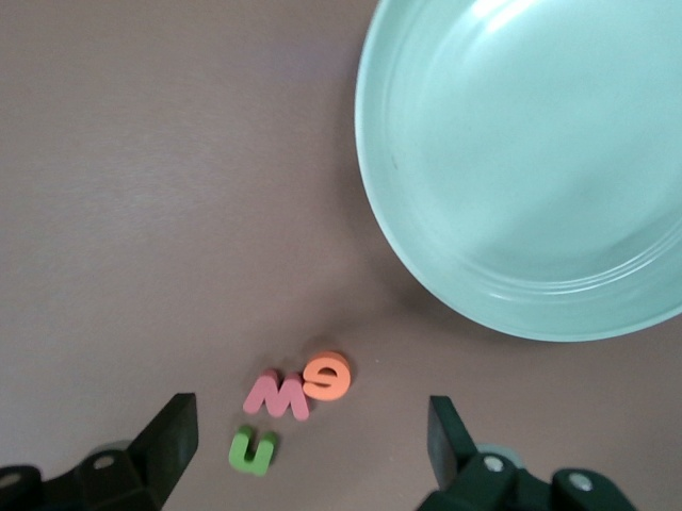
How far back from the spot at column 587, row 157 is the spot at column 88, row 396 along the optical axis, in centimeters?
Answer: 3.8
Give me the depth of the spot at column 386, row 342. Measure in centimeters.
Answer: 22.2
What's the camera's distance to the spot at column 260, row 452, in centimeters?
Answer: 23.2
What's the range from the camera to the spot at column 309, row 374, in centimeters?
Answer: 22.0
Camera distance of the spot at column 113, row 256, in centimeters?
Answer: 21.2
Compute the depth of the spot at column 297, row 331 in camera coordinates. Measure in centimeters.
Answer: 22.1
